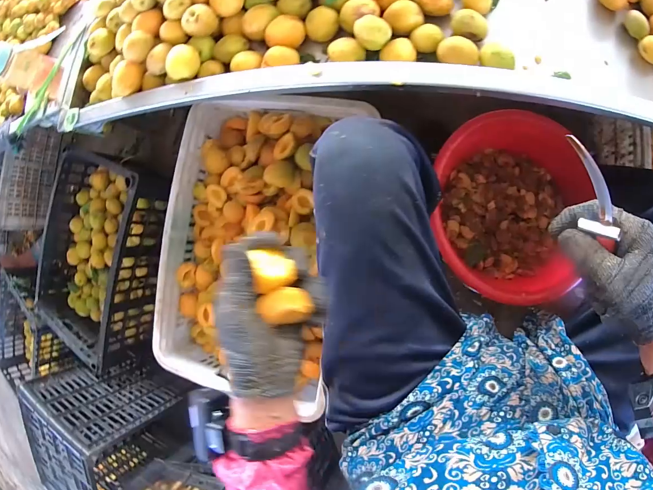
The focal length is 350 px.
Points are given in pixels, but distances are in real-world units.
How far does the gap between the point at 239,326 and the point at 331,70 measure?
27.0 centimetres

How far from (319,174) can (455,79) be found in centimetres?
18.0

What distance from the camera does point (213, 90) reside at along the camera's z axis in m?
0.375

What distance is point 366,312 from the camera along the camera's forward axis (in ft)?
1.091

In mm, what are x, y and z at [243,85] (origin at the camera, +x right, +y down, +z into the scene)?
(-97, -182, 365)

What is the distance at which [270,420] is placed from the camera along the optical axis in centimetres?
27.0

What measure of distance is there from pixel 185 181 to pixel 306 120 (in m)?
0.246

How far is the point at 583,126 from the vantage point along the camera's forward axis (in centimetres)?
63.7

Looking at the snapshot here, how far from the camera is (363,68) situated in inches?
13.09

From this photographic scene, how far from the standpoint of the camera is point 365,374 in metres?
0.356

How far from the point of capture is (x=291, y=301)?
277mm

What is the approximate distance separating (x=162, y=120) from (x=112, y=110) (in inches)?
20.21

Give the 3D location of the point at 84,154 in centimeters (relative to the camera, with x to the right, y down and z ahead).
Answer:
(-56.9, -21.2, 66.0)

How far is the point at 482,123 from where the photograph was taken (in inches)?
19.38

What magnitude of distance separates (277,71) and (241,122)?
28.9 centimetres

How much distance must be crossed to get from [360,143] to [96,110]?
0.431 metres

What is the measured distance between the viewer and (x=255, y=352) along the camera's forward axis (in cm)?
25.1

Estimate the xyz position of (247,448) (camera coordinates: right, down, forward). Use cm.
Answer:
(-7.1, 17.7, 26.5)
